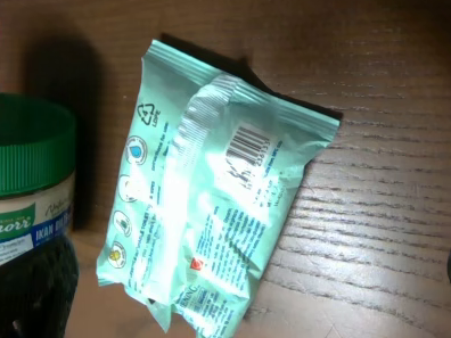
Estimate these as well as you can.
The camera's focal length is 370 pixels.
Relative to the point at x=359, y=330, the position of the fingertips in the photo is higher.
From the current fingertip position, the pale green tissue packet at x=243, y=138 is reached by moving 0 in to the left, 0 in up and 2 in forward.
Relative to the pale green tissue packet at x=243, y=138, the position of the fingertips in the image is lower.
